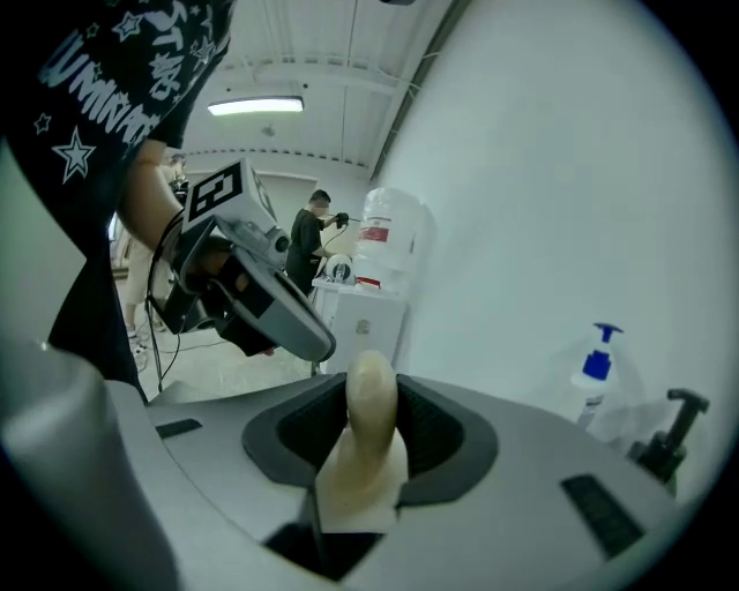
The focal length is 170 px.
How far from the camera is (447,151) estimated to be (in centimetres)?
55.7

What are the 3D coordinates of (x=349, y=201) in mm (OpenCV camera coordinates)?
(-392, -1666, 3004)

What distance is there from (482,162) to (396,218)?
1.214 ft

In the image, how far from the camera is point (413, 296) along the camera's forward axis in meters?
0.682

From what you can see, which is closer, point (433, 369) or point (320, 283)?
point (433, 369)

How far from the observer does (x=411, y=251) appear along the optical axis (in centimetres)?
71.5

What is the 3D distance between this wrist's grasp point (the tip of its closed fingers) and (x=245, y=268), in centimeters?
11.4

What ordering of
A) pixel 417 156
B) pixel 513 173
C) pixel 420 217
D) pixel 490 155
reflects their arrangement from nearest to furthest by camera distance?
1. pixel 513 173
2. pixel 490 155
3. pixel 420 217
4. pixel 417 156

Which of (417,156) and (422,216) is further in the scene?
(417,156)

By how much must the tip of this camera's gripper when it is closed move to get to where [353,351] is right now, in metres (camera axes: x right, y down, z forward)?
(-0.060, 0.195, 0.579)

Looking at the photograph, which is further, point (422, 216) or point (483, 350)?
point (422, 216)

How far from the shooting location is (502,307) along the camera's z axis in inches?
11.25

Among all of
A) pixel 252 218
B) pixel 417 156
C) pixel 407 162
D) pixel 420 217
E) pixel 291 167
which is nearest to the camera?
pixel 252 218

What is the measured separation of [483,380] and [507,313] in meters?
0.141

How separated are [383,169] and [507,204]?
2.501m

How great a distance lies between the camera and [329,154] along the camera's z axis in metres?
2.610

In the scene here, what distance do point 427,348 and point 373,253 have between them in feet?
1.366

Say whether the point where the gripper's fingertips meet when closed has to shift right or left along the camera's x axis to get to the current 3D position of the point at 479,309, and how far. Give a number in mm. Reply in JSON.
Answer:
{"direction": "right", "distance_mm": 248}

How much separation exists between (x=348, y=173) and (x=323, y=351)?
3.620 m

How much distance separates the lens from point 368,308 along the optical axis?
672 millimetres

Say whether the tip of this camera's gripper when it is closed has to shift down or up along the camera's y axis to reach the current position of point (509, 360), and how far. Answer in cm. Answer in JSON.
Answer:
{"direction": "down", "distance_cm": 7.0}

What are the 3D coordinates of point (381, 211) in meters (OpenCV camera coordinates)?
(0.046, -0.325, 0.674)

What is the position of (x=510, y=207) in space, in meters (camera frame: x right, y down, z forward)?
(0.294, -0.176, 0.284)

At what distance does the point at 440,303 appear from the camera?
0.499 metres

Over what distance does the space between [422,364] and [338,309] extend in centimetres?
35.7

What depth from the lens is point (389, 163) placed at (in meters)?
1.824

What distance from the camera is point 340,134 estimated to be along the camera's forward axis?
2064 millimetres
